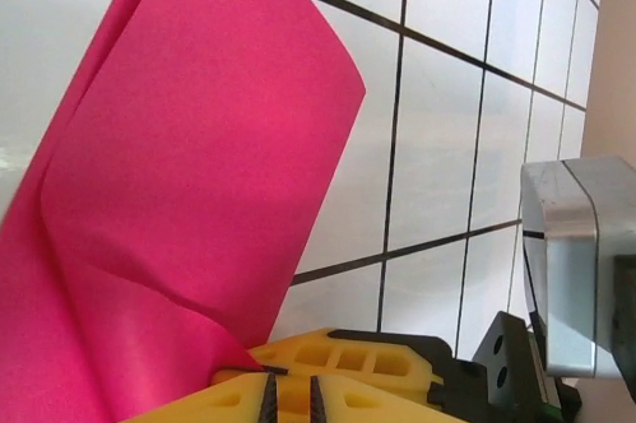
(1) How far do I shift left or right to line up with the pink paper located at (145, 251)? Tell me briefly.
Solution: Should be 39 mm to the left.
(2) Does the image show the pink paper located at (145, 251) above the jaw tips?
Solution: Yes.
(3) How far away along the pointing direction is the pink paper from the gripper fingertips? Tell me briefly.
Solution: Approx. 45 mm.
